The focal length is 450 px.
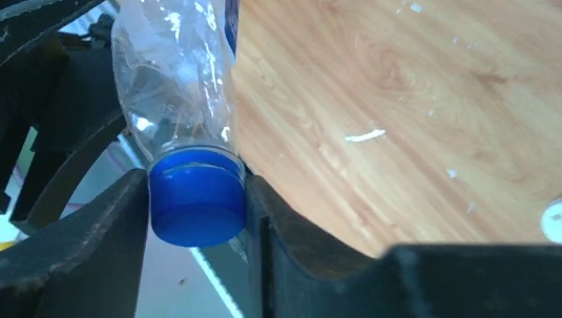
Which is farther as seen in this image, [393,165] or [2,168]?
[393,165]

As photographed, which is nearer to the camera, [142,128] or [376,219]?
[142,128]

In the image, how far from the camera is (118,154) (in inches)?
23.35

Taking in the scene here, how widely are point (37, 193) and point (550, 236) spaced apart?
0.303 m

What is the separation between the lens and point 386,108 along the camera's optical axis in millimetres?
373

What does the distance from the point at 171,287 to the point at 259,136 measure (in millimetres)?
235

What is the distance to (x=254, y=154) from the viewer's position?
45.7 centimetres

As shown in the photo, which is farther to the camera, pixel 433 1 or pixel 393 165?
pixel 393 165

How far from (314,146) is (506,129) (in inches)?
5.92

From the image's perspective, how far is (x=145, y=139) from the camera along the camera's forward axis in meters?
0.149

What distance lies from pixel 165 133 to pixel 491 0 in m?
0.271

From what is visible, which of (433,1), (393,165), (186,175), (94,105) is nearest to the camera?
(186,175)

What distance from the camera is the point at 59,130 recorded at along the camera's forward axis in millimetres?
201

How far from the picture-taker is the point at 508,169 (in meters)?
0.330

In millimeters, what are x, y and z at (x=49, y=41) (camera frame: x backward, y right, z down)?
(-207, -115, -58)

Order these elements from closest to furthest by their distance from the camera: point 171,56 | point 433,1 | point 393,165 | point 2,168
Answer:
point 171,56 < point 2,168 < point 433,1 < point 393,165

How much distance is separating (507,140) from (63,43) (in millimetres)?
291

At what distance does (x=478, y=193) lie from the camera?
0.342 m

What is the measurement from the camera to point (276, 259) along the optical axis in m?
0.078

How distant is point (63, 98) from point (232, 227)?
0.131 meters

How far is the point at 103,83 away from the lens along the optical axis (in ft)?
0.698

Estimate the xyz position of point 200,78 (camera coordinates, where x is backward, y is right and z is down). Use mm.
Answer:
(-150, -28, -28)

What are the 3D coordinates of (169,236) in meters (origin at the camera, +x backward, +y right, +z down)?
(-0.136, -0.034, 0.024)
